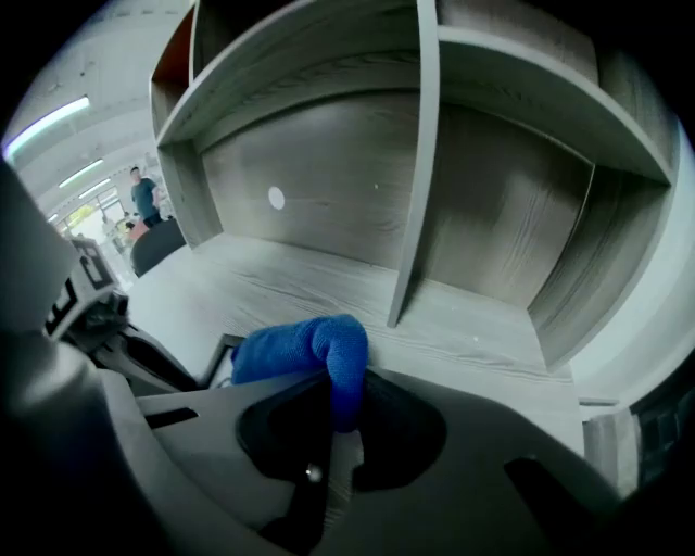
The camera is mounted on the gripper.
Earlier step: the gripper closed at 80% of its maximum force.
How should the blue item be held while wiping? Grip it firmly and press it lightly and evenly against the surface.
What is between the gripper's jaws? Cloth
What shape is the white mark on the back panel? Round, slightly oval
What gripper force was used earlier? 80% of maximum
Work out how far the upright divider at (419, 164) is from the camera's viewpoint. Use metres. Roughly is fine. 0.09 m
